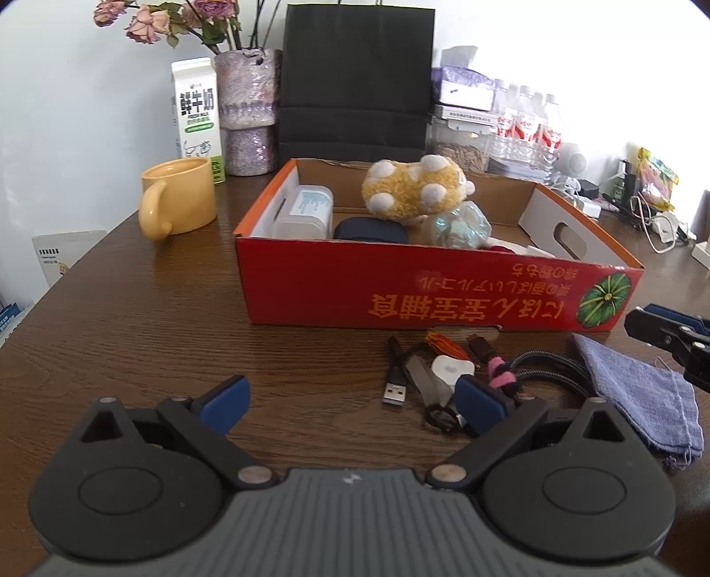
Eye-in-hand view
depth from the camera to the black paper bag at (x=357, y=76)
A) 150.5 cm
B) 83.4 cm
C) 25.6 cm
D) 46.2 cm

D

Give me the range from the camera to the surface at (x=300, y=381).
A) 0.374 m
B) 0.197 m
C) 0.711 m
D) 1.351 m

B

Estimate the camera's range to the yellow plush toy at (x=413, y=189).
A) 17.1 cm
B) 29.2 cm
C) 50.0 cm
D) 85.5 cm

B

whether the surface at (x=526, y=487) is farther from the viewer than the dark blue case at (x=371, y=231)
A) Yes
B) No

B

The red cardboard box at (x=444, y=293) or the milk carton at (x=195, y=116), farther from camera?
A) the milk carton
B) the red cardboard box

A

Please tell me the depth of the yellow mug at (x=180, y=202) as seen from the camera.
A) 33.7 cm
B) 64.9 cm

A

